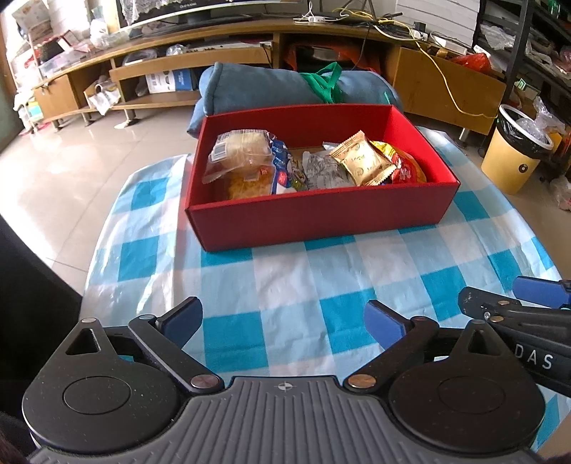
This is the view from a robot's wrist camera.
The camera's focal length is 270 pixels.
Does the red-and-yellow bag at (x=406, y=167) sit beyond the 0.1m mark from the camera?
Yes

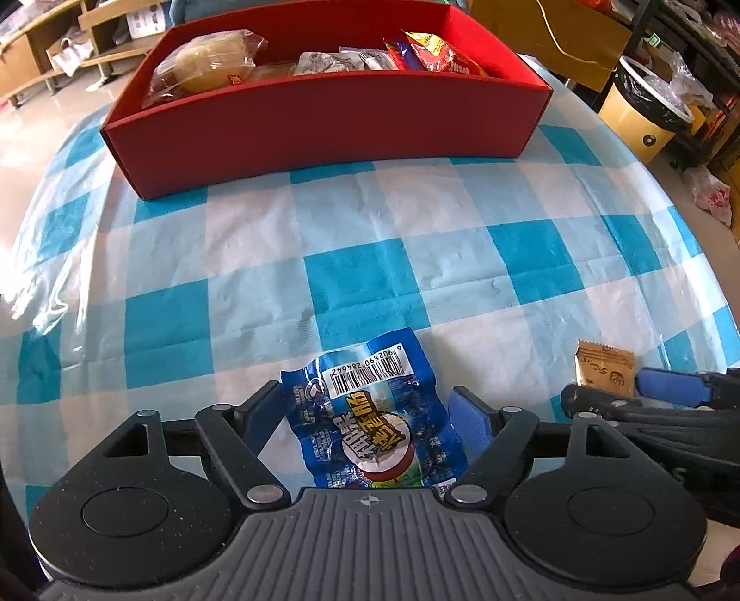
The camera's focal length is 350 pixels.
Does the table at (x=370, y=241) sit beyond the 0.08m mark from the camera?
Yes

